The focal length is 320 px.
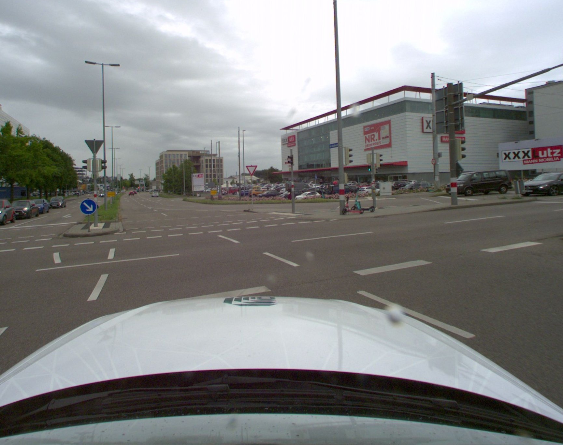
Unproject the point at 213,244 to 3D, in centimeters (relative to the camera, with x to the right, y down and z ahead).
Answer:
(-190, 57, 868)

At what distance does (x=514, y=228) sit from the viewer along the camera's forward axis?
9429mm

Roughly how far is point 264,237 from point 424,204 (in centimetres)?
1323

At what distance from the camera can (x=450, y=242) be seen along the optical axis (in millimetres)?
7820

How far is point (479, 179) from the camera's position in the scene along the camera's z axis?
27085mm

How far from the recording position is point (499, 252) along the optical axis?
663cm

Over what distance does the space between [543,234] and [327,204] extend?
1838cm

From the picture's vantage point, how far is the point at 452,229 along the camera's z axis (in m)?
9.56

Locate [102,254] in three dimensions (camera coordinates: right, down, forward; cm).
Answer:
(-467, 83, 791)

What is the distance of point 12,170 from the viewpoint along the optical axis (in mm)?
48057

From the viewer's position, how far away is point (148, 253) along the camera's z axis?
776cm

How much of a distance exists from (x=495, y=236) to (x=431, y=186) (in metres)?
30.6

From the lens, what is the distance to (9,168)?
51589mm

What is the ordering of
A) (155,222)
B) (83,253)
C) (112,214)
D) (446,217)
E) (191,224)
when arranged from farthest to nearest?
(112,214) → (155,222) → (191,224) → (446,217) → (83,253)

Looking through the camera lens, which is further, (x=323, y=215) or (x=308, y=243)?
(x=323, y=215)

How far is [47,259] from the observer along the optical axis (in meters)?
7.40

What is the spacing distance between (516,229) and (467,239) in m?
2.19

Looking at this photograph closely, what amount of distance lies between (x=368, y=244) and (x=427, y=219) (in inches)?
214

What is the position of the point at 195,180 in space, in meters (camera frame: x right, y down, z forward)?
(-21.55, -10.16, 75.50)

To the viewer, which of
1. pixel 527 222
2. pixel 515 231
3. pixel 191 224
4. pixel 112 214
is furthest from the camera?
pixel 112 214

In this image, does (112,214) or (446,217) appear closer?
(446,217)

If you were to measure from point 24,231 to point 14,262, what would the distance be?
30.4 ft

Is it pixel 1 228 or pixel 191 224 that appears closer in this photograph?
pixel 191 224
